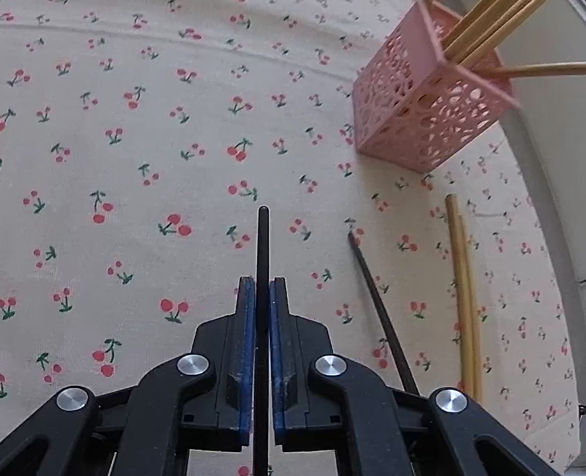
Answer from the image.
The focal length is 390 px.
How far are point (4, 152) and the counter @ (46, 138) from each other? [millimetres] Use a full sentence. The straight-line distance between point (4, 152) and the counter @ (46, 138) is 27 millimeters.
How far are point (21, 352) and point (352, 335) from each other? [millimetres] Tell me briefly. The straight-line distance between point (21, 352) and point (352, 335) is 174 millimeters.
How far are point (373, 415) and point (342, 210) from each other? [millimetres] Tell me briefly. The straight-line distance between point (373, 415) and point (342, 210) is 182 millimeters.
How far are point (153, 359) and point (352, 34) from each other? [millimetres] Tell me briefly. The straight-line distance between point (153, 359) and point (352, 34) is 303 millimeters.
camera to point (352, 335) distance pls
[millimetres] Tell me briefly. The z-distance from the camera to point (352, 335) is 214 millimeters.
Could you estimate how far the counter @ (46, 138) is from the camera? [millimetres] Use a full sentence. The distance from the camera to the counter @ (46, 138) comes out to 180 millimeters.
